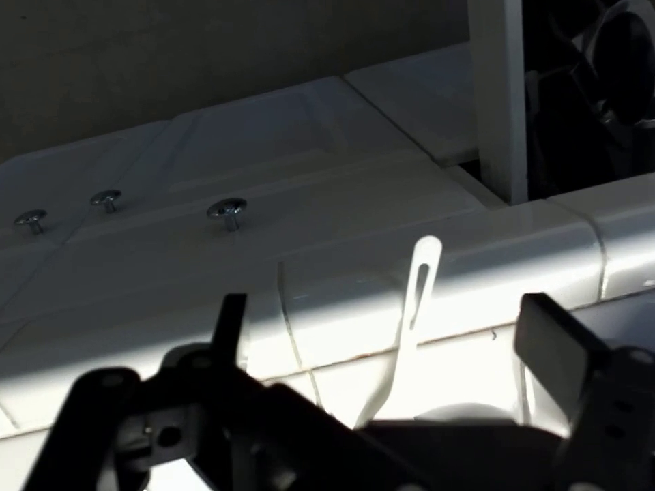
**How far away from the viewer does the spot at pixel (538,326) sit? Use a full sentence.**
Judging by eye, the spot at pixel (538,326) is 14.4 centimetres from the camera.

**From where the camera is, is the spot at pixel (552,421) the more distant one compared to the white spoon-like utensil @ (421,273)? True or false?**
True

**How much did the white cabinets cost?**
The photo can't show what the cabinets cost, so I can't tell.

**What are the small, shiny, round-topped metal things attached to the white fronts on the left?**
Cabinet knobs

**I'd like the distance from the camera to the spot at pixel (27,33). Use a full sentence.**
The camera is separated from the spot at pixel (27,33) by 96.4 centimetres.

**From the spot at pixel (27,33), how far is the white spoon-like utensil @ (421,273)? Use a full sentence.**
The distance separating the spot at pixel (27,33) and the white spoon-like utensil @ (421,273) is roughly 106.0 centimetres.

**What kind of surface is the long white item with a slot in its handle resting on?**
A white tiled countertop

